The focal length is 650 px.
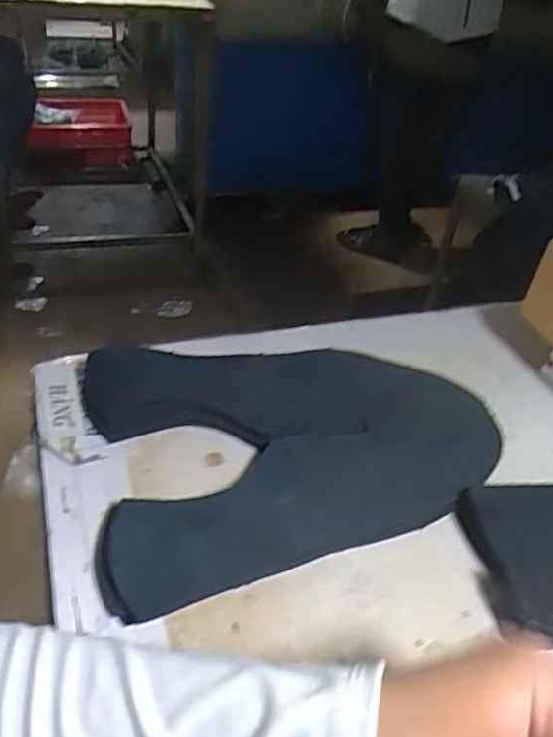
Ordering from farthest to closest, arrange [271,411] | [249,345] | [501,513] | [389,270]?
[389,270] > [249,345] > [271,411] > [501,513]

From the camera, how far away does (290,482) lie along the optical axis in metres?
0.433

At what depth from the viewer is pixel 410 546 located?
42.3cm

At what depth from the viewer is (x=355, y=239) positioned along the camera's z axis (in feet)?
7.951

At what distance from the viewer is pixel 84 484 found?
1.432 feet

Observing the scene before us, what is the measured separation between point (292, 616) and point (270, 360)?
0.217m

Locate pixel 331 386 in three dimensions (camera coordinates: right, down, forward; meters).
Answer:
(0.043, 0.014, 0.511)

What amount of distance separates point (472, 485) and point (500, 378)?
16.0cm

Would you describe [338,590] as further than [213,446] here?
No

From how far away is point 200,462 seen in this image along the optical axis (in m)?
0.462

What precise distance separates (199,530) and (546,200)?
120.1 centimetres

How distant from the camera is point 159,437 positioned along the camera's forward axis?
0.477 metres

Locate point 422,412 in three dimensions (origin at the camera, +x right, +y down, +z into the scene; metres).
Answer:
(0.112, 0.034, 0.505)

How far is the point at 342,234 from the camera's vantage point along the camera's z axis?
2.405 metres

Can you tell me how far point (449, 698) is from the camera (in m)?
0.232

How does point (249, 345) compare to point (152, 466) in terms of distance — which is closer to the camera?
point (152, 466)

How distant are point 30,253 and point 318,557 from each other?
7.118 ft

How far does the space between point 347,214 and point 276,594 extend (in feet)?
7.340

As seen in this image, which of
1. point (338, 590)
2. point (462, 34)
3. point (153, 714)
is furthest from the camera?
point (462, 34)

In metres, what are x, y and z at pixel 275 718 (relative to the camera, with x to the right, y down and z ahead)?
(0.000, 0.127, 0.236)

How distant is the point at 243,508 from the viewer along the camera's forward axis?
41.0 cm

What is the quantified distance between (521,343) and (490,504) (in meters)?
0.217

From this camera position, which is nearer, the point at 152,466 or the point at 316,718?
the point at 316,718
